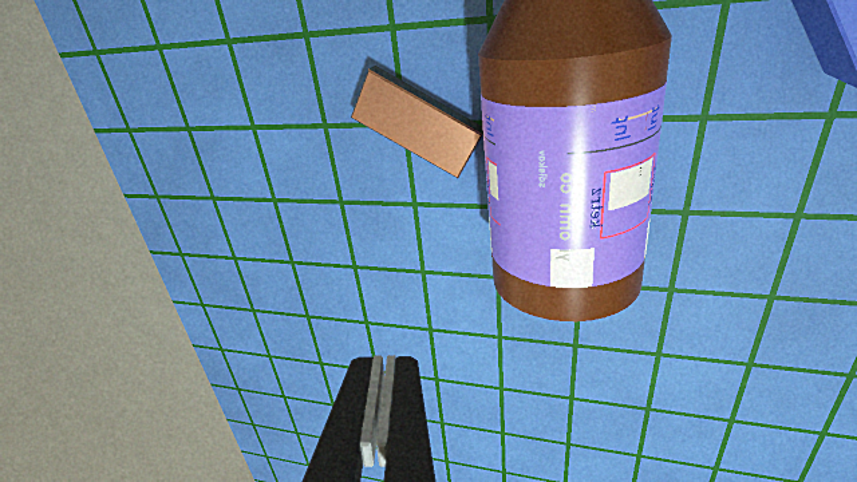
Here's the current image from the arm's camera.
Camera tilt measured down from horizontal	56°
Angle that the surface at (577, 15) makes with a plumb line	57°
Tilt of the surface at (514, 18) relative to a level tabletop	52°
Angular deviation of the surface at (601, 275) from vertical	64°
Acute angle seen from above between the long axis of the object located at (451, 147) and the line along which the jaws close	27°
